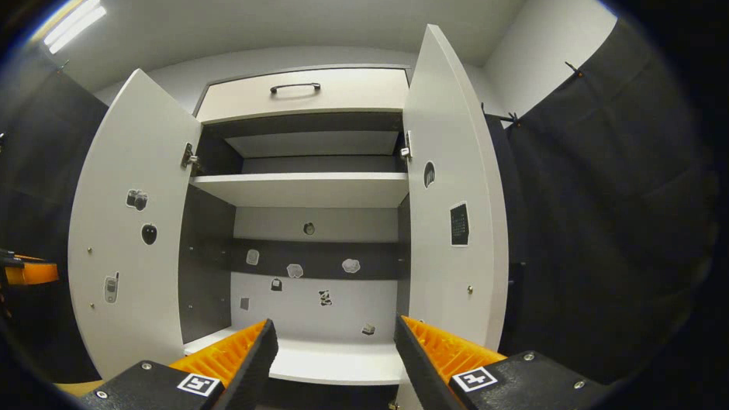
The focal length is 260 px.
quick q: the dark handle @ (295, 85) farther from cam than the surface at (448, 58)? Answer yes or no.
Yes.
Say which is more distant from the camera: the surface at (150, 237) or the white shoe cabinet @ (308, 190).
The white shoe cabinet @ (308, 190).
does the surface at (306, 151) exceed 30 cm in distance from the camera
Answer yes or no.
Yes.
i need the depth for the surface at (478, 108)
19.1 cm or so.
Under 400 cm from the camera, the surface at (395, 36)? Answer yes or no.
Yes.
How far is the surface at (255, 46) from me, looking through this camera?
It's 180.3 cm away.
